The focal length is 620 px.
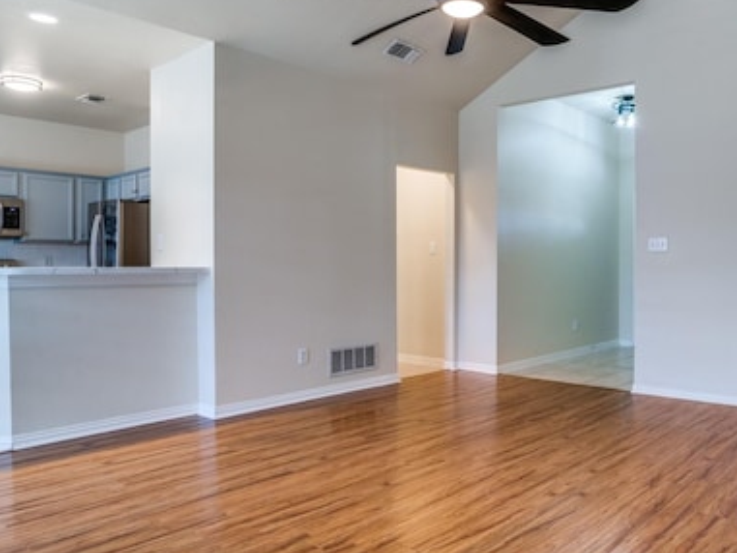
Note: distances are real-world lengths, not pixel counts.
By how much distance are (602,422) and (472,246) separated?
8.63ft

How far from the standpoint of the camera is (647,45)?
16.5 ft

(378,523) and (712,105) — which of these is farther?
(712,105)

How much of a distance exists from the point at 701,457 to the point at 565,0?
2829 mm

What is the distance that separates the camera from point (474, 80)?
607cm

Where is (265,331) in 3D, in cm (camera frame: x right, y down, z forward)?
(-77, 43, 506)

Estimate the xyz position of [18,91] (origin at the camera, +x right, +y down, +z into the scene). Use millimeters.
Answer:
(-3141, -1691, 6230)

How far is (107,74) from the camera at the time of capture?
555 centimetres

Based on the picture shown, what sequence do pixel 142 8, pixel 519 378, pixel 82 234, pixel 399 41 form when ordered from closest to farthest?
pixel 142 8, pixel 399 41, pixel 519 378, pixel 82 234

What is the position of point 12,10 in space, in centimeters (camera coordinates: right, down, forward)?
(-219, -167, 427)

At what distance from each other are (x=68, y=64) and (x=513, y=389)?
4547 millimetres

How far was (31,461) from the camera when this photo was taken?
154 inches

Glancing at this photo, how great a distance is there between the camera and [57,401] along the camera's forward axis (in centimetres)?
436

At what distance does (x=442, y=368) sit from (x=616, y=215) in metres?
3.46

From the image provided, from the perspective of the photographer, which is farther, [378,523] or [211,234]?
[211,234]

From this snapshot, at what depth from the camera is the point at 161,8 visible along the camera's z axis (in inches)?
168

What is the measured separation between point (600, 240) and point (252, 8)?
5.27 m

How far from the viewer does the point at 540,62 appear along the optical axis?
229 inches

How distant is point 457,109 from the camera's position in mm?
6532

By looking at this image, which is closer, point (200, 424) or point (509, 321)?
point (200, 424)

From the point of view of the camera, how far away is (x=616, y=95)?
665cm

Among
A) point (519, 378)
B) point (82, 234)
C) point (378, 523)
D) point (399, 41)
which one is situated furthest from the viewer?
point (82, 234)

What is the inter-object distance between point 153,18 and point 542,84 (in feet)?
11.2
